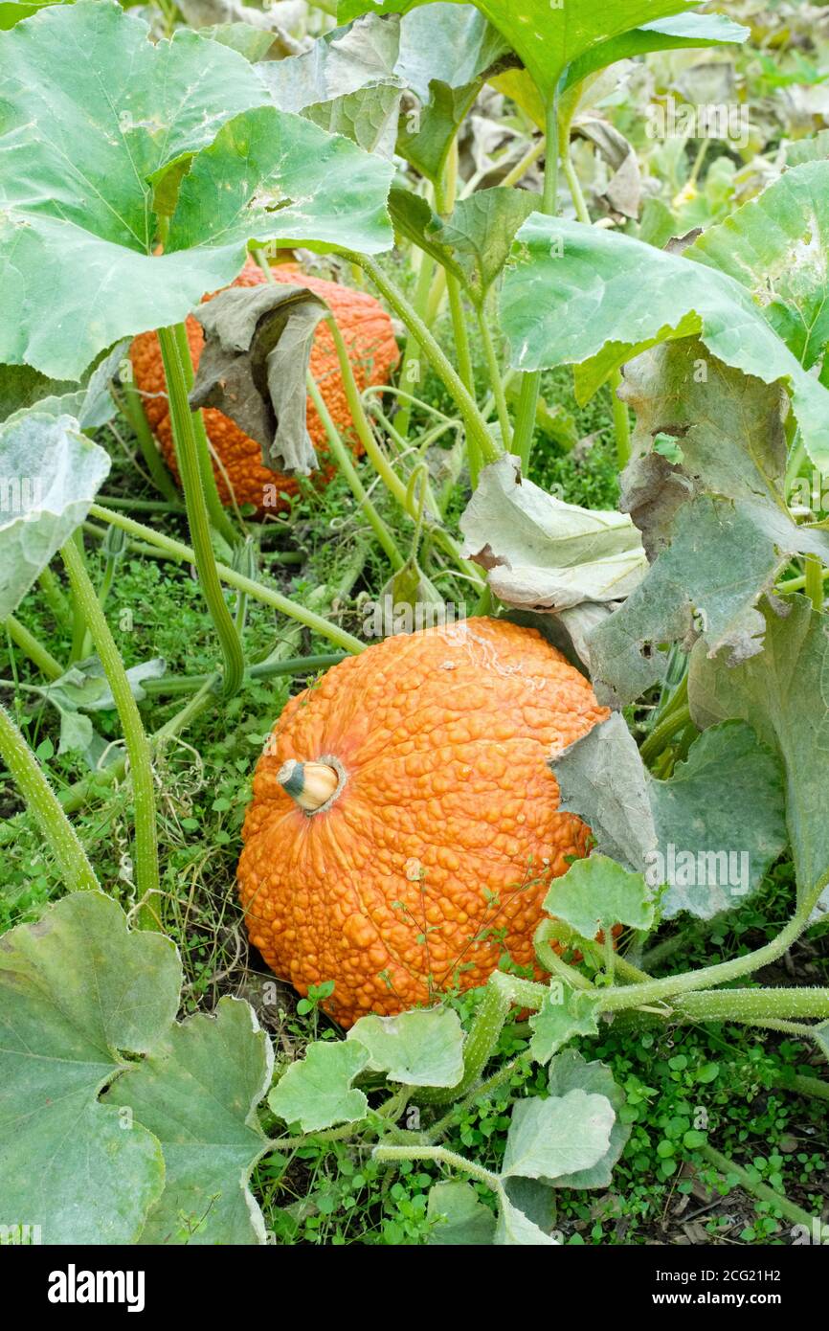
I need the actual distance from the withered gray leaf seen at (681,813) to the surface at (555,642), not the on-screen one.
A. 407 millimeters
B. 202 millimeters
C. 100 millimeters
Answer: B. 202 millimeters
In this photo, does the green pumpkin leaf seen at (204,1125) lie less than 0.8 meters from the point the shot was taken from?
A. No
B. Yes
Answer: A. No
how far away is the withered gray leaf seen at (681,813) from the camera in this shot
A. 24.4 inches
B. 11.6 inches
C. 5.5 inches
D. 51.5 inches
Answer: D. 51.5 inches
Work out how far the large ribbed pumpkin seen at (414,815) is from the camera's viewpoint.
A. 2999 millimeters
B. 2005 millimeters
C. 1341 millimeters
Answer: C. 1341 millimeters
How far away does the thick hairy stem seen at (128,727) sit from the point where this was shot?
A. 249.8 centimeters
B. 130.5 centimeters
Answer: B. 130.5 centimeters
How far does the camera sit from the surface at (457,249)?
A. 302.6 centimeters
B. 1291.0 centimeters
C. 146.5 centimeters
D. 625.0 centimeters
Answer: C. 146.5 centimeters
